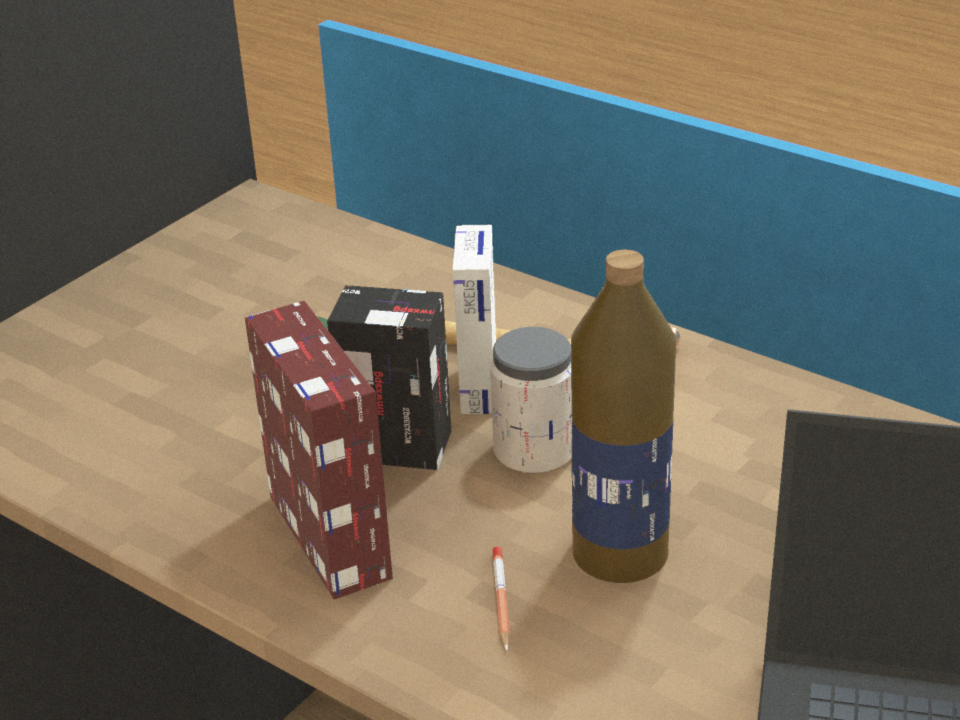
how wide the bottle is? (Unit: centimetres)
9 cm
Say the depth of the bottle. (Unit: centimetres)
132 cm
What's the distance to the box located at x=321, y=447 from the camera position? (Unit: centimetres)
132 cm
